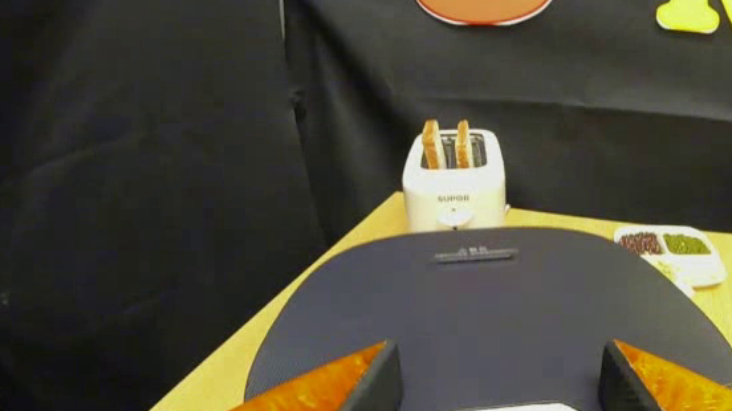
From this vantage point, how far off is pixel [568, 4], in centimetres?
From where the picture was taken, pixel [568, 4] is about 55.9 cm away.
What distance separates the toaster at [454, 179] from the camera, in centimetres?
The camera is separated from the toaster at [454, 179] by 44.9 cm.
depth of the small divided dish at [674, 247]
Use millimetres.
The depth of the small divided dish at [674, 247] is 468 mm.
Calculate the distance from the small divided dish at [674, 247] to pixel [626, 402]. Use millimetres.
Going straight from the small divided dish at [674, 247] to pixel [626, 402] covers 503 mm.
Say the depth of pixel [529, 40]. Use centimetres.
The camera sees pixel [529, 40] at a depth of 61.7 cm.
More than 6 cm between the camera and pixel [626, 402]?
Yes.
